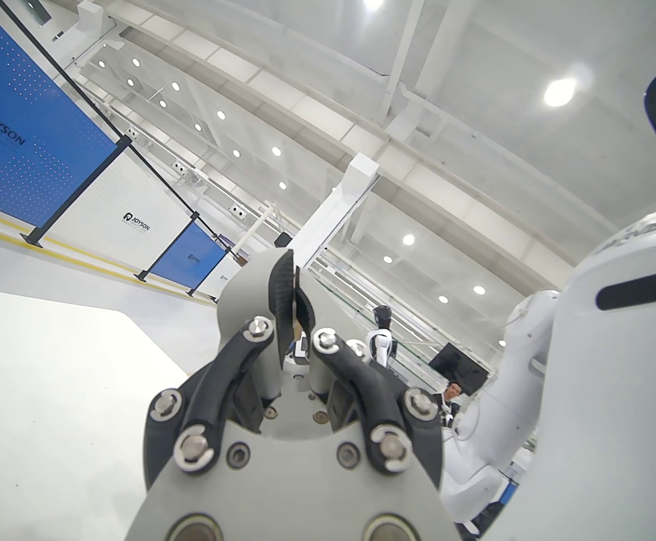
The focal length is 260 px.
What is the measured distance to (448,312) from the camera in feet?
27.752

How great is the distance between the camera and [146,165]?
229.8cm

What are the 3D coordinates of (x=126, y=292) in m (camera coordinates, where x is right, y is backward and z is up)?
(-2.047, -2.410, -0.228)

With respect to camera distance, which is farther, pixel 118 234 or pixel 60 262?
pixel 118 234

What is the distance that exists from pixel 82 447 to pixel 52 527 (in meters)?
0.105

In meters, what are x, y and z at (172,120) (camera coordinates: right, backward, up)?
(-4.881, -7.603, 4.772)

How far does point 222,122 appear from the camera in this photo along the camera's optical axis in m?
7.857

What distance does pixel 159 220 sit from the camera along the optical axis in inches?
112.74

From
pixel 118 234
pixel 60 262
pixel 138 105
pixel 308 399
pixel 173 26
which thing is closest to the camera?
pixel 308 399

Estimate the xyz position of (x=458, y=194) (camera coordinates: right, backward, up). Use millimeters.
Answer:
(3226, -6639, 1865)

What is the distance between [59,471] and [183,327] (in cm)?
304.9

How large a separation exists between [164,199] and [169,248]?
826mm

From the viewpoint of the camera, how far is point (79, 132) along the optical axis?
1.632 m

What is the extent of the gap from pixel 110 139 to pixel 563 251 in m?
8.834

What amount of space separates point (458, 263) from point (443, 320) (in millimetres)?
1958

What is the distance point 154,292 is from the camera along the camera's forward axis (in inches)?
121.09

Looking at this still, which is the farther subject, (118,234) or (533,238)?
(533,238)

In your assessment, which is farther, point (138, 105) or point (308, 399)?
point (138, 105)

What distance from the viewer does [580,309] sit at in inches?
11.14

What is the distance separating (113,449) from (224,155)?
9319 mm

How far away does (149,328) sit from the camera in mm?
2175

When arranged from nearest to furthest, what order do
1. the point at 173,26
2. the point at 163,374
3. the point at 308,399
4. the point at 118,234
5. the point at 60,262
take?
the point at 308,399 → the point at 163,374 → the point at 60,262 → the point at 118,234 → the point at 173,26

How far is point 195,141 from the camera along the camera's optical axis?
7788 mm
